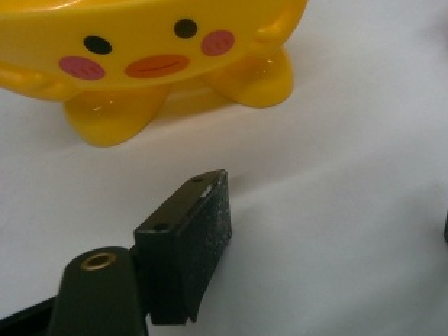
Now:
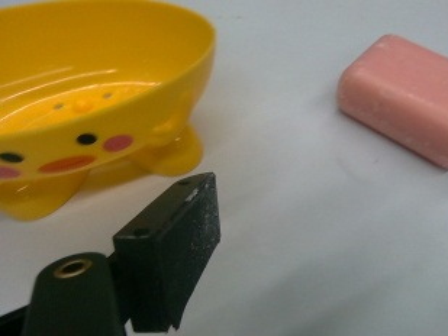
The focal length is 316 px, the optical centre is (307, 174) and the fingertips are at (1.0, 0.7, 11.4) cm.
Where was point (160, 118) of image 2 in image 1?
[269, 14]
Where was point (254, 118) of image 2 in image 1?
[351, 47]
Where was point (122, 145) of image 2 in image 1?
[221, 48]
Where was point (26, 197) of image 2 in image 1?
[102, 117]
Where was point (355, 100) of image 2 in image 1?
out of view
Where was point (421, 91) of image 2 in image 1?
out of view
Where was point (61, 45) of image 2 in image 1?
out of view
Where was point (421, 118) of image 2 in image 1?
out of view
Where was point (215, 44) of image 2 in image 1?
out of view
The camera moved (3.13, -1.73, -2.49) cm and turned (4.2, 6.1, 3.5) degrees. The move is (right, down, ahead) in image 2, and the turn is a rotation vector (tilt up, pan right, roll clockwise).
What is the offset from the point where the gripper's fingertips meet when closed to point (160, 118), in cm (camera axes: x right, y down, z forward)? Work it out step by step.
Match in image 1: (269, 14)
Lens distortion: small
Corrected for the turn = (269, 14) rotated by (-4.2, -6.1, -3.5) degrees = (227, 43)
Shift in y = 43 - 118 = -75 px
Pixels from centre = 43 - 174 = -131 px
Depth = (focal length * move down - pixels from centre * move ahead) / shift = (316 * (-1.73) - (-131) * (-2.49)) / (-75) = (-546.68 - 326.19) / (-75) = -872.87 / (-75) = 11.6 cm
Right of the camera = (x - centre x) * depth / focal length = (160 - 307) * 11.6 / 316 = -5.4 cm
Down from the camera = (y - centre y) * depth / focal length = (118 - 174) * 11.6 / 316 = -2.1 cm
Offset = (right, down, depth) - fingertips = (-5.4, -2.1, 11.6) - (1.0, 0.7, 11.4) = (-6.4, -2.8, 0.2) cm
Would the fingertips close on that exact spot? no
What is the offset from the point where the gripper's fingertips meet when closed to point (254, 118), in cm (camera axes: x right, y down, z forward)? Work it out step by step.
Match in image 1: (351, 47)
Lens distortion: small
Corrected for the turn = (351, 47) rotated by (-4.2, -6.1, -3.5) degrees = (310, 73)
Shift in x = 310 - 254 = 56 px
Pixels from centre = 310 - 307 = 3 px
Depth = (focal length * move right - pixels from centre * move ahead) / shift = (316 * 3.13 - 3 * (-2.49)) / 56 = (989.08 - (-7.47)) / 56 = 996.55 / 56 = 17.8 cm
Right of the camera = (x - centre x) * depth / focal length = (254 - 307) * 17.8 / 316 = -3.0 cm
Down from the camera = (y - centre y) * depth / focal length = (118 - 174) * 17.8 / 316 = -3.2 cm
Offset = (right, down, depth) - fingertips = (-3.0, -3.2, 17.8) - (1.0, 0.7, 11.4) = (-4.0, -3.9, 6.4) cm
Would the fingertips close on that exact spot? no
